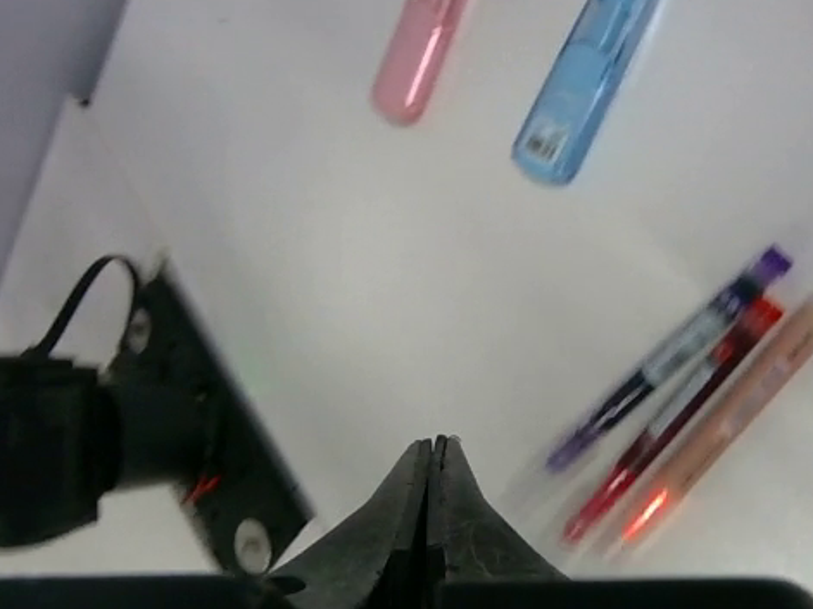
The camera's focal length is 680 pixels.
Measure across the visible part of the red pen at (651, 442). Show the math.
Actual span ≈ 11.4 cm
Edge pixels: (566, 541), (774, 301)
Apparent span = sqrt((774 - 566)^2 + (541 - 301)^2) = 318 px
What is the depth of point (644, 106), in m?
0.24
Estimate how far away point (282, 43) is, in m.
0.36
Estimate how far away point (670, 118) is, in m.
0.24
